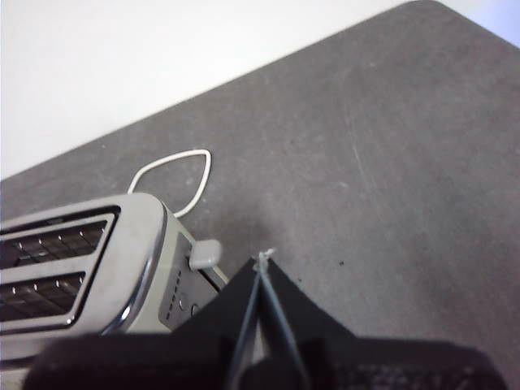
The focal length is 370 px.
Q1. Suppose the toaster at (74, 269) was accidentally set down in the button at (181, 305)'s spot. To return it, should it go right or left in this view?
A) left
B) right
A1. A)

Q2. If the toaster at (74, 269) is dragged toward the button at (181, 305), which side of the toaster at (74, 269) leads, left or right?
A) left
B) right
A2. B)

